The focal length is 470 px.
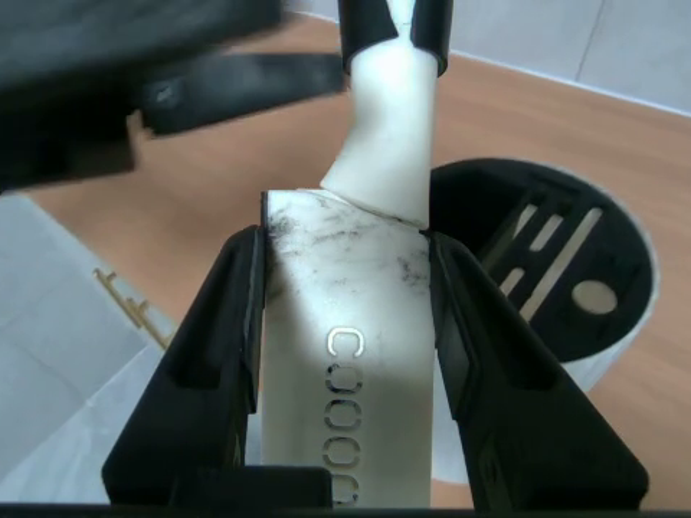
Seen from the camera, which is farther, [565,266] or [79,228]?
[79,228]

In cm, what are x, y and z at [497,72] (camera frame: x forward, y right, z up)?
(74.0, 23.2, 28.7)

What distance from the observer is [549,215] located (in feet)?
0.933

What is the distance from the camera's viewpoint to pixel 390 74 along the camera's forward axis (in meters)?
0.139

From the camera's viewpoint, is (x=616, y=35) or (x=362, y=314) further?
(x=616, y=35)

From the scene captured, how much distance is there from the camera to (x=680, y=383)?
422 millimetres

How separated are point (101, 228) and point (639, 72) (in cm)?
72.9

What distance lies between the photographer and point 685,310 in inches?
18.35

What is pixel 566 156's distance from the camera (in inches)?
24.33

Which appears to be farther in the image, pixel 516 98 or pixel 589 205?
pixel 516 98

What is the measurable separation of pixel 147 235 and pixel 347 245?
0.532 metres

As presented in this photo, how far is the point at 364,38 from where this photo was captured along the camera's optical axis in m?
0.140

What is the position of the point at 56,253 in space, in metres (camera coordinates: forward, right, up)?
(0.991, -0.639, 0.011)

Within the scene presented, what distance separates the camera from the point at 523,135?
0.654 m

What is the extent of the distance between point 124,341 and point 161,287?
0.856m

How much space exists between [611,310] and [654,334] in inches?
10.15

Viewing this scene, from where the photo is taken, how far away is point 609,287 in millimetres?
255
